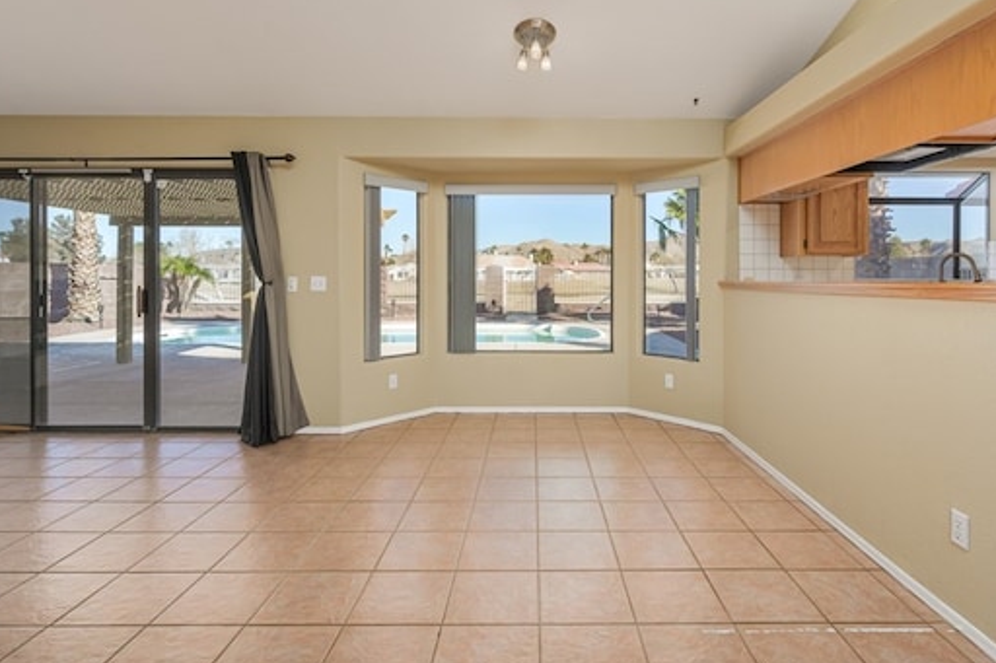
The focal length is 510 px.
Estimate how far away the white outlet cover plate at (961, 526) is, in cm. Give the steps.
Opposite edges: (960, 510), (960, 548)
Real span ≈ 14.1 cm
Span in pixels = 548 − 510 = 38 px
Distance = focal length × real span / span in pixels = 510 × 14.1 / 38 = 189.2 cm
